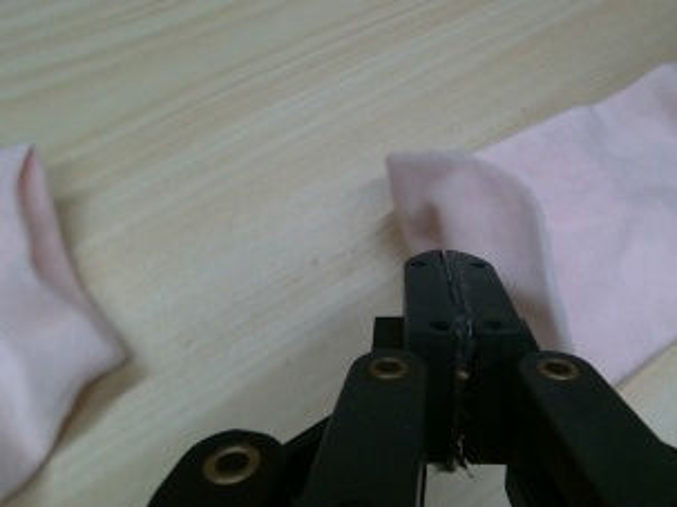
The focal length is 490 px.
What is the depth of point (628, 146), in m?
0.162
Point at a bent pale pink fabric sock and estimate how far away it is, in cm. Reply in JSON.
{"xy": [21, 340], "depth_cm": 11.2}
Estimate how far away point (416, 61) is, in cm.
17.3
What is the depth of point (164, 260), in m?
0.132
